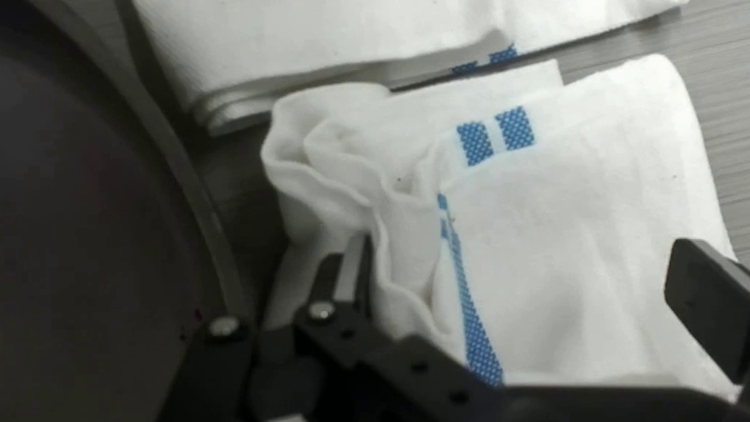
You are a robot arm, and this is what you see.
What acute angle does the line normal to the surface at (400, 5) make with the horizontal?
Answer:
79 deg
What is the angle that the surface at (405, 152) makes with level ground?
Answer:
36 deg
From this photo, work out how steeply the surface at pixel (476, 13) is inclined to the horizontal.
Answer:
22 deg
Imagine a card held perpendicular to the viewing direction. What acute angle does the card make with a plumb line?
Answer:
76 deg
